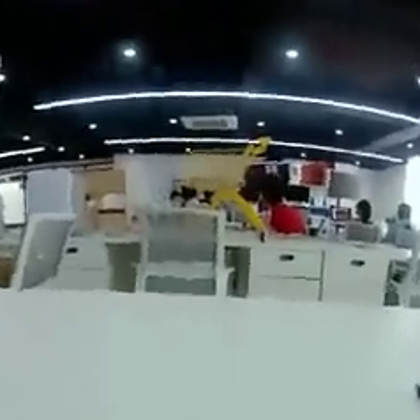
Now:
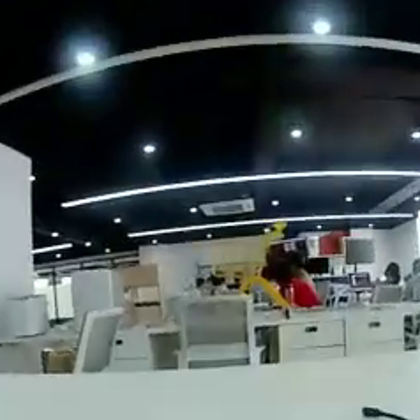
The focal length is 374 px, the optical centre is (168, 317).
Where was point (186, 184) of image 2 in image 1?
[168, 93]
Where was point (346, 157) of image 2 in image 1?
[342, 89]
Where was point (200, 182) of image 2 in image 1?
[183, 93]
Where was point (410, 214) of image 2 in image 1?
[400, 159]
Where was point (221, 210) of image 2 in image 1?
[202, 125]
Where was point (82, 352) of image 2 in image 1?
[22, 257]
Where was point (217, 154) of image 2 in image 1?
[204, 66]
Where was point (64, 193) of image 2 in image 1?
[36, 94]
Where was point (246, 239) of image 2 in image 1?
[225, 156]
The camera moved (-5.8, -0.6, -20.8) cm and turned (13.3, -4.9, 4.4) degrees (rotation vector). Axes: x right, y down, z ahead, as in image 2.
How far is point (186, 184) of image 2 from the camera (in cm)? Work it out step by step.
Same point in image 1: (168, 93)
Lens distortion: too large to triangulate
Estimated depth: about 507.1 cm
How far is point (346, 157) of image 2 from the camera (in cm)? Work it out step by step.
Same point in image 1: (342, 89)
Lens distortion: too large to triangulate
Estimated depth: about 455.0 cm
